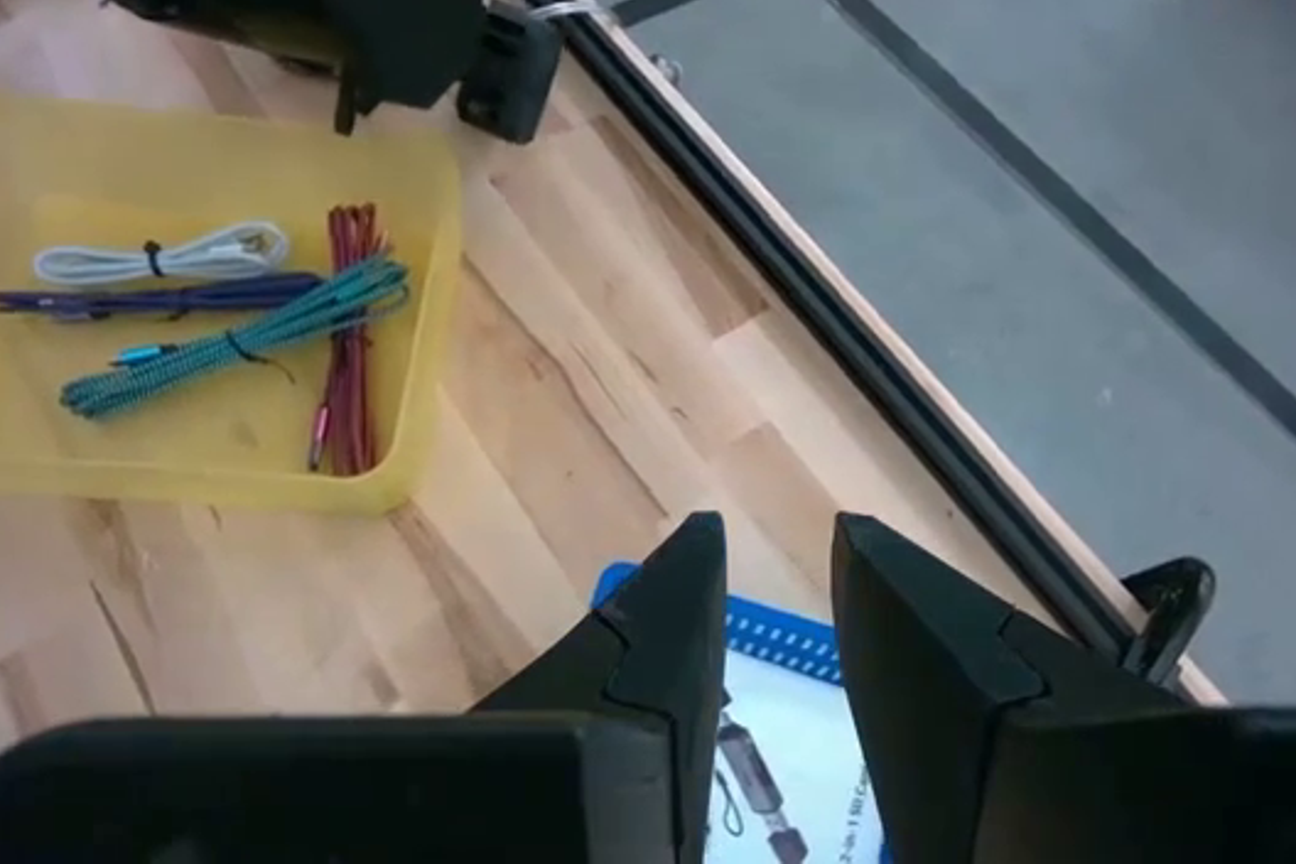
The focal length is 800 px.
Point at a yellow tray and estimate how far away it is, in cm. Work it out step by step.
Pixel: (65, 173)
Edges: (180, 499), (202, 117)
Size in the image = sqrt((202 - 180)**2 + (499 - 117)**2) = 383 px
True size ~ 19.0 cm
Depth = focal length * true size / size in the image = 800 * 19.0 / 383 = 39.7 cm
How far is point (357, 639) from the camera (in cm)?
35.8
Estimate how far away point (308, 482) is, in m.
0.35
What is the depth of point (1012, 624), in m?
0.07
